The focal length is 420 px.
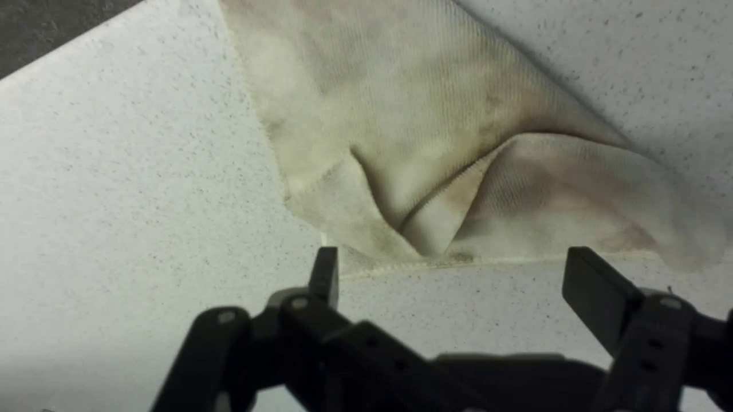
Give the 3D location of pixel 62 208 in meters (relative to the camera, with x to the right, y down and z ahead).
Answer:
(-0.257, 0.002, 0.355)

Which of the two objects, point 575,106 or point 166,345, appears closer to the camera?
point 575,106

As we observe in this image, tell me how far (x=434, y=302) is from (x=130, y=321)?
0.31 m

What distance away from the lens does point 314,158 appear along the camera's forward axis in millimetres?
268

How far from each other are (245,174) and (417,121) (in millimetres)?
128

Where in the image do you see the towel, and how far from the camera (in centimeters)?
(389, 75), 23.0 centimeters

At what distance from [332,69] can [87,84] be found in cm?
17.7

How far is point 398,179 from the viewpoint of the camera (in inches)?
10.18

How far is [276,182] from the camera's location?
0.29 m

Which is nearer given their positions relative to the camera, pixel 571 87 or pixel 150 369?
pixel 571 87

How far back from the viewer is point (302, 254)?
319 millimetres

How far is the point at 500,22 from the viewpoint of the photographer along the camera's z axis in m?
0.21

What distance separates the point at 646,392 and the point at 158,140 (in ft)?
1.00

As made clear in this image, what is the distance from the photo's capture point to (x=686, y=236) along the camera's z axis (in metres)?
0.24

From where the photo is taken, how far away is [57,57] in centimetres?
27.9

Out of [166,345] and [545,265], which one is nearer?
[545,265]

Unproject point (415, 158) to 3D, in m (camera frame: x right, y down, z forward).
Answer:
(0.028, -0.029, 0.251)

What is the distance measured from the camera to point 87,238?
1.206 ft
